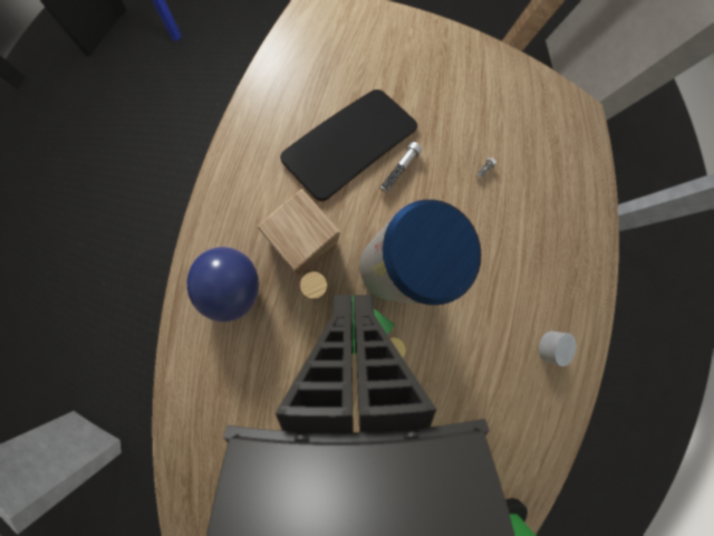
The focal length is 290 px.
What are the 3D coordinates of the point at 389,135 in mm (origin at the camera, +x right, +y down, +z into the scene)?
(36, -144, 292)

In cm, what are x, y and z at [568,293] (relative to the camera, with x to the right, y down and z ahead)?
(28.0, 3.3, 31.2)

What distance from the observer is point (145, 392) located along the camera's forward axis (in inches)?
34.51

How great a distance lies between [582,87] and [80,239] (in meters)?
2.61

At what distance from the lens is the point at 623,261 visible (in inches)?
46.54

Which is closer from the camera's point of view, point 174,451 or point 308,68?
point 174,451

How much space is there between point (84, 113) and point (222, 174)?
1.68 m

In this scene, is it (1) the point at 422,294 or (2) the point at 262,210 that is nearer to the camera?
(1) the point at 422,294

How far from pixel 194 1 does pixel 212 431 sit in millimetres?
2158

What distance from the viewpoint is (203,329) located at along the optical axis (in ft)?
0.86

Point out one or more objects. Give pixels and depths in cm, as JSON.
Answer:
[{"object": "bolt", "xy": [401, 166], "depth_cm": 28.6}, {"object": "block", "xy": [299, 231], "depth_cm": 23.2}, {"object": "can", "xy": [423, 255], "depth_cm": 16.6}, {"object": "ball", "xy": [222, 284], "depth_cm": 20.7}, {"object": "phone", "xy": [347, 143], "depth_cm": 28.6}, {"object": "cylinder", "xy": [314, 285], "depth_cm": 23.4}]

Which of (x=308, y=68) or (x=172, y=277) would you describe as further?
(x=308, y=68)

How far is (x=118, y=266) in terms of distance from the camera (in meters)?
0.91

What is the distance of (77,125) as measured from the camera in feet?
2.98

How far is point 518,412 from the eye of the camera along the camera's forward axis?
292 millimetres

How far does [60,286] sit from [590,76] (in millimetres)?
2847

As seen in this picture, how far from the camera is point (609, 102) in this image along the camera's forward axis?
85.5 centimetres

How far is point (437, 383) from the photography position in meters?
0.28
